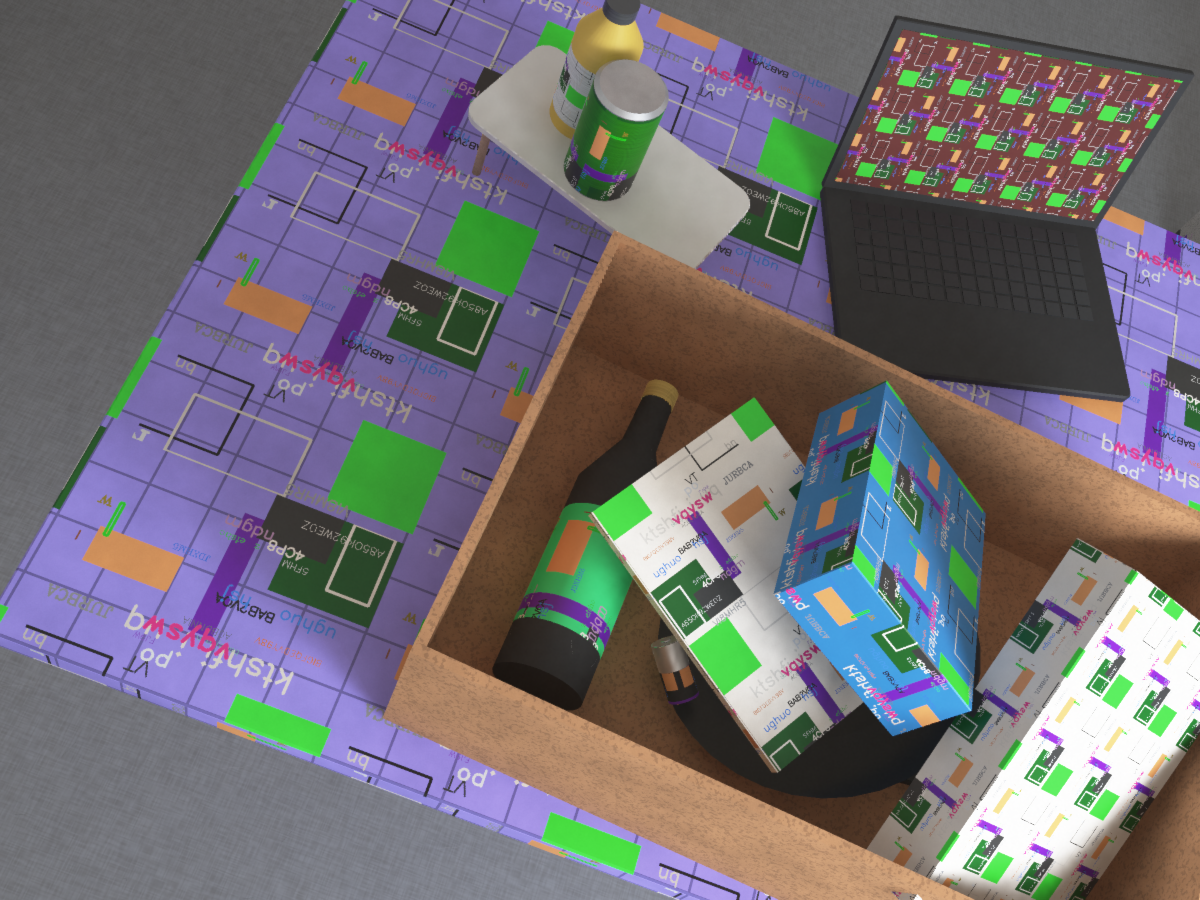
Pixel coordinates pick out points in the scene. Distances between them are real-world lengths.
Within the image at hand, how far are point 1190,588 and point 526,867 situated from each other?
3.476 ft

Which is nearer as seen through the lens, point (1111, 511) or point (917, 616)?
point (917, 616)

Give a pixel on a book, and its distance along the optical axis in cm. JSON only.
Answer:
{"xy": [726, 576], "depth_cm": 104.6}

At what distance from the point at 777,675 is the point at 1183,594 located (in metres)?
0.41

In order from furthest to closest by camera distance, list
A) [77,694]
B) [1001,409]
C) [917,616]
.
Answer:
[77,694], [1001,409], [917,616]

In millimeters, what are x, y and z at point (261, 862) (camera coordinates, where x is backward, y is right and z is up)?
(-1820, -457, -557)

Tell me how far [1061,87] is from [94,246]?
1.51 m

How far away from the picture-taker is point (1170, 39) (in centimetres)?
307.0

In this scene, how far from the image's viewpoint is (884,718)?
977 millimetres

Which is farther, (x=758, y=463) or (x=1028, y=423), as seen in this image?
(x=1028, y=423)

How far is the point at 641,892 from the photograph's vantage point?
1.93 m

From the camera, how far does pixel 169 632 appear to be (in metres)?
1.05

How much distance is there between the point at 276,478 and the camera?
1.12m

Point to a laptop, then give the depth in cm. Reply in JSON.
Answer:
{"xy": [987, 206], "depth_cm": 144.0}

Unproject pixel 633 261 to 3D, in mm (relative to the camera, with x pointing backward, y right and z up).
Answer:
(-1120, 28, 156)

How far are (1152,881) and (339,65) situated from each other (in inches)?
40.45

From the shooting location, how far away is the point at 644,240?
1.23m

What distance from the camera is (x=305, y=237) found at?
4.043 ft

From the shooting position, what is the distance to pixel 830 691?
1.04 m
